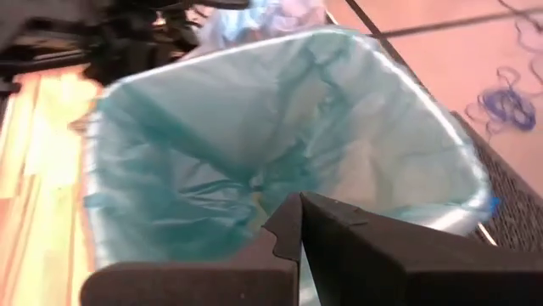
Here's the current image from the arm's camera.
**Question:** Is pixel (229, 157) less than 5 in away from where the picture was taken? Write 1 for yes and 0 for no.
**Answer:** 0

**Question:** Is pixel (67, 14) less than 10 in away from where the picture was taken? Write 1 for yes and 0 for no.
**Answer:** 1

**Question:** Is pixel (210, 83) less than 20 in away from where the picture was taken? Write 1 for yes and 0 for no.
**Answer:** 1

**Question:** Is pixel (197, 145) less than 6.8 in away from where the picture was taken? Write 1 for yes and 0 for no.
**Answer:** 0

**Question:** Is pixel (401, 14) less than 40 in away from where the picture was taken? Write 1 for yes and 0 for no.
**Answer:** 0

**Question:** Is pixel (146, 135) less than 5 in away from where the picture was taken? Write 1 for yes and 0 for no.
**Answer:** 0

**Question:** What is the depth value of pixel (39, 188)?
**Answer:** roughly 17.9 in

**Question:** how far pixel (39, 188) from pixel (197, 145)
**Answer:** roughly 14.3 in

